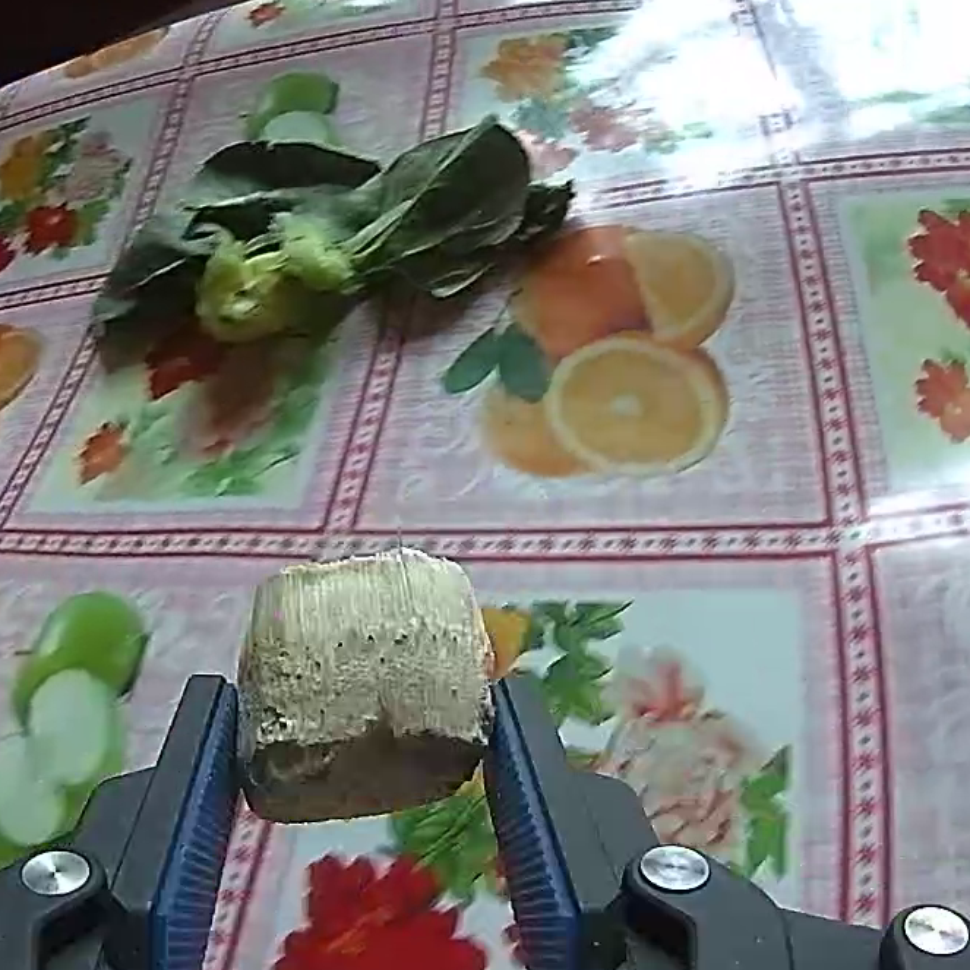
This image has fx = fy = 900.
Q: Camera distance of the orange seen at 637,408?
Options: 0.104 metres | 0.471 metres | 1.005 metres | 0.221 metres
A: 0.221 metres
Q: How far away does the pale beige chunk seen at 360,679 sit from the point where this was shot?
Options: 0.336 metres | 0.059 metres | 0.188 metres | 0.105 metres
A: 0.105 metres
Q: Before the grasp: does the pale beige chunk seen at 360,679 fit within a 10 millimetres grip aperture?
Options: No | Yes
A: No
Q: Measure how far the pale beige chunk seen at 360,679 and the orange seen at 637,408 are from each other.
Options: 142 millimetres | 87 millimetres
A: 142 millimetres
